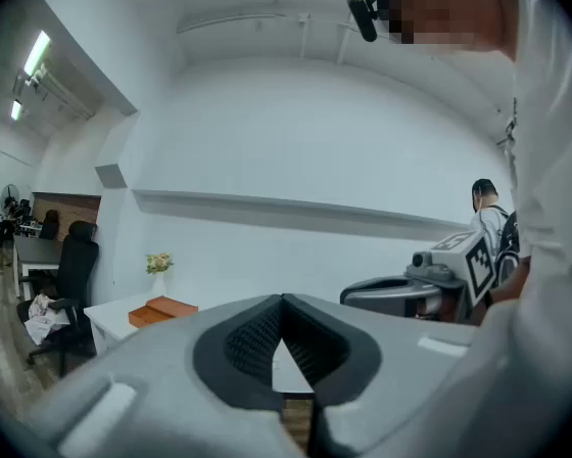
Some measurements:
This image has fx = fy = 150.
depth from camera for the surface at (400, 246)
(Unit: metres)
1.06
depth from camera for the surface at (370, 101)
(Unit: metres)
0.93
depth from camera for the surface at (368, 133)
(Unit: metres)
0.91
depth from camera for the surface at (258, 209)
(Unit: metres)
1.05
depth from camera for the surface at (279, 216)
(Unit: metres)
1.05
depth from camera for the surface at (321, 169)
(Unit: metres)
0.90
